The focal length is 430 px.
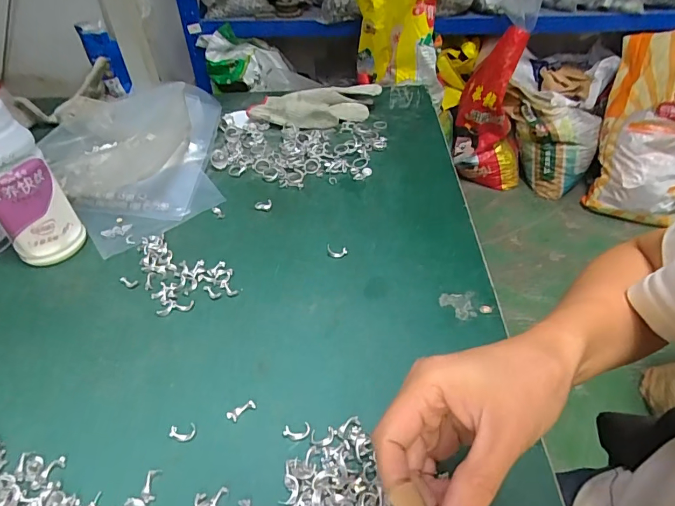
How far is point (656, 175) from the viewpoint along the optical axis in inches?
56.65

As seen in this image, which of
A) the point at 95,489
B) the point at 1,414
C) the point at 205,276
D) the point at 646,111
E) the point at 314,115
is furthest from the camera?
the point at 646,111

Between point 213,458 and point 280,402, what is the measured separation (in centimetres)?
6.0

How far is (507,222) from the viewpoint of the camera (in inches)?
61.71

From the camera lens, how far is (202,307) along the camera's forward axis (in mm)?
402

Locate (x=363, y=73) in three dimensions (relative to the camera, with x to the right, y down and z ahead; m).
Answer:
(0.093, -0.653, 1.524)

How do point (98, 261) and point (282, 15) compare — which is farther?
point (282, 15)

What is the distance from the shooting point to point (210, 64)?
1594 mm

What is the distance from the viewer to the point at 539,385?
213mm

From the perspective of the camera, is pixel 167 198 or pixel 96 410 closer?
pixel 96 410

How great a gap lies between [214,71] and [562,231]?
142.3cm

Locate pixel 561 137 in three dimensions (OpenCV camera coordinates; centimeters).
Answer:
(82.4, -42.7, 156.9)

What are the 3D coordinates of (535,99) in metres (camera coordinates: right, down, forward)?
(0.720, -0.561, 1.543)

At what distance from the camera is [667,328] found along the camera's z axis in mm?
284

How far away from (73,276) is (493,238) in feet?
4.441

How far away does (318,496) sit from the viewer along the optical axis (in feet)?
0.917

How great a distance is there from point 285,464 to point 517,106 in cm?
157.9

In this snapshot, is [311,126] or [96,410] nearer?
[96,410]

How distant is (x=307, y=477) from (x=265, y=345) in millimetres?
112

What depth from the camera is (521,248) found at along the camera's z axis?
1.482m

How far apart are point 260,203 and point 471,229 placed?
242 millimetres

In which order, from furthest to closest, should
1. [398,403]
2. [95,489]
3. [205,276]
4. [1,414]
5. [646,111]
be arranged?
[646,111] → [205,276] → [1,414] → [95,489] → [398,403]

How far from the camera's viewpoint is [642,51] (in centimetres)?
144.0
